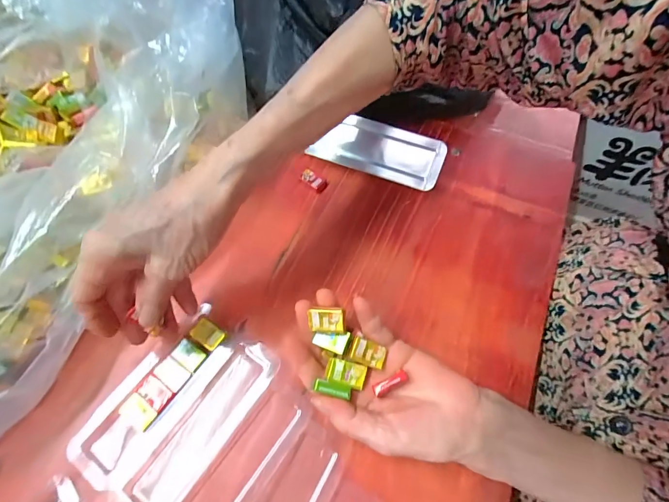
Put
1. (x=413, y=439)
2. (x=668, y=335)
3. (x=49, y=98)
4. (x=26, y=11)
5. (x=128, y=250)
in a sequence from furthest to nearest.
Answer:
1. (x=49, y=98)
2. (x=26, y=11)
3. (x=668, y=335)
4. (x=413, y=439)
5. (x=128, y=250)

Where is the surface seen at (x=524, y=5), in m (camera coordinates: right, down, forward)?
(0.111, -0.144, 0.214)

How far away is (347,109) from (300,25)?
0.17 metres

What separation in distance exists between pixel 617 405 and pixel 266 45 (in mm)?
452

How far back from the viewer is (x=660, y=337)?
28.4cm

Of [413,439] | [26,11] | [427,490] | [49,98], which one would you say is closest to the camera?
[413,439]

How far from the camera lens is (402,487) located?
255 millimetres

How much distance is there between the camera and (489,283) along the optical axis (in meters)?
0.34

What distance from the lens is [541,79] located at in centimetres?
23.7

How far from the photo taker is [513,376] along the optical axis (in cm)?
28.9

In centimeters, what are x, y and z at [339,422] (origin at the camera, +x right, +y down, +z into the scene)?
(0.3, 11.1, 23.6)

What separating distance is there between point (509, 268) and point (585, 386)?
117 millimetres

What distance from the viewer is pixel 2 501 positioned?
25.4 cm

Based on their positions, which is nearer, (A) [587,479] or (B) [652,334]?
(A) [587,479]

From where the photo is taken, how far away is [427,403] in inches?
9.65

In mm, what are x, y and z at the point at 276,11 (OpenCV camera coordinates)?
(-59, -241, 368)

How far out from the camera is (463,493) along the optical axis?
0.839 ft

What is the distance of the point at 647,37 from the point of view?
0.599 feet

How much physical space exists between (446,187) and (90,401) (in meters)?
0.37

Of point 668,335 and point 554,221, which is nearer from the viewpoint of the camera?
point 668,335

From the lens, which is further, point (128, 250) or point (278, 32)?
point (278, 32)

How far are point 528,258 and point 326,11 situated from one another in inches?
11.61

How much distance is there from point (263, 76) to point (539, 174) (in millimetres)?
302
